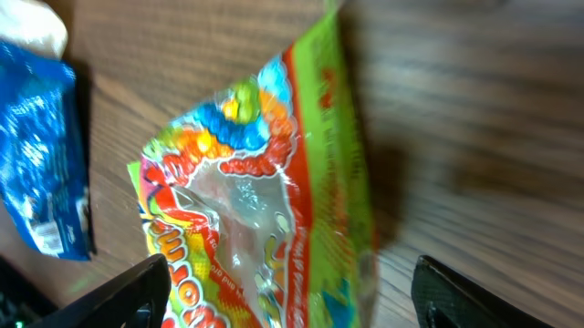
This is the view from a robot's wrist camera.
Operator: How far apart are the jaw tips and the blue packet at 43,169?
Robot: Approximately 20 centimetres.
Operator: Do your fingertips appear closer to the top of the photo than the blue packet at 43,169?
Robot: No.
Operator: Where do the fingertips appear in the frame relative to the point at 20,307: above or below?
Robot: Above.
